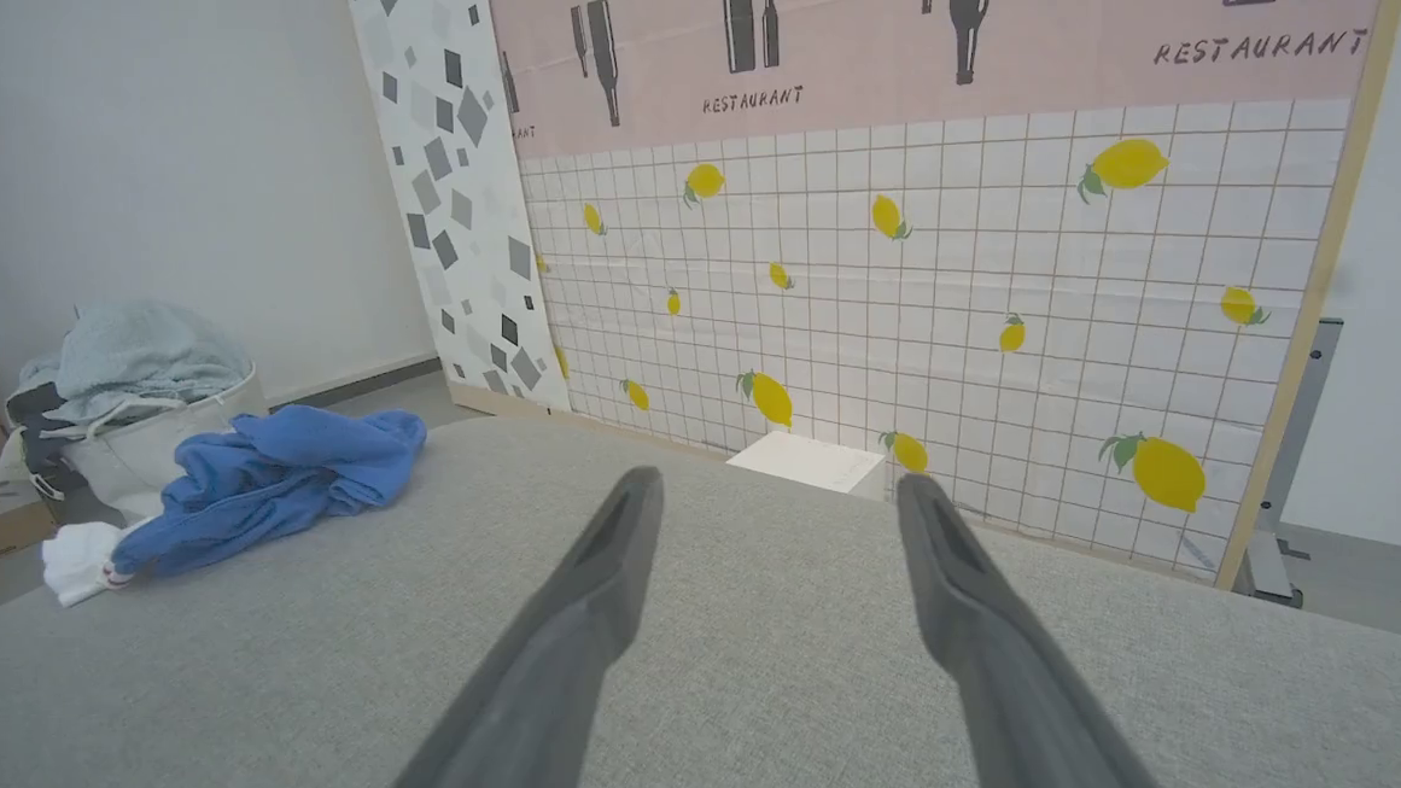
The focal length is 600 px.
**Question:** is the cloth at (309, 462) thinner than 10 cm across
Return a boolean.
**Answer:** True

